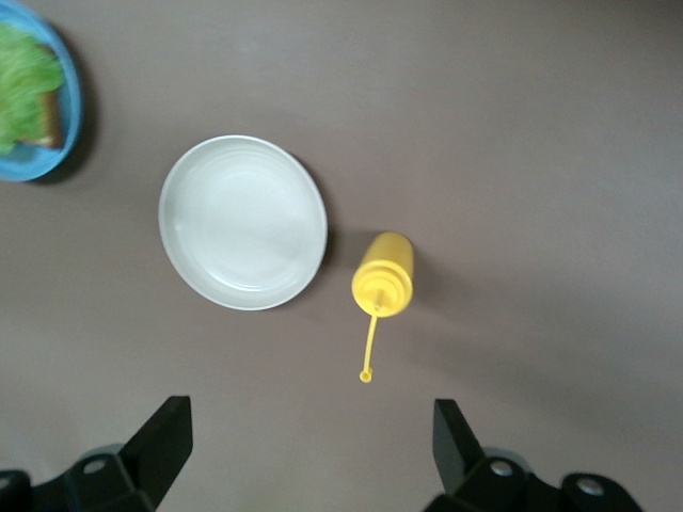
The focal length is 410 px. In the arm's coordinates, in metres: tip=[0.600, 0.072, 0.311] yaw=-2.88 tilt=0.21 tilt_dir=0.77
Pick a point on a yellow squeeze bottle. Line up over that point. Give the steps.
Yellow squeeze bottle: pixel (382, 277)
Where the gripper would land: (366, 291)
Error right in the picture ≈ 0.012 m
Error up in the picture ≈ 0.010 m
Picture right, in the arm's axes = (cos(yaw), sin(yaw)) = (cos(-2.88), sin(-2.88)) = (-0.966, -0.259)
Picture up, in the arm's axes = (-sin(yaw), cos(yaw)) = (0.259, -0.966)
Move = error right × picture right + error up × picture up = 0.012 × (-0.966, -0.259) + 0.010 × (0.259, -0.966) = (-0.009, -0.013) m
Target = tip + move = (0.600, 0.072) + (-0.009, -0.013) = (0.591, 0.059) m
Length of the move = √((-0.009)² + (-0.013)²) = 0.016 m
Lined up before the move (within 0.02 m)? 0.016 < 0.02, so yes
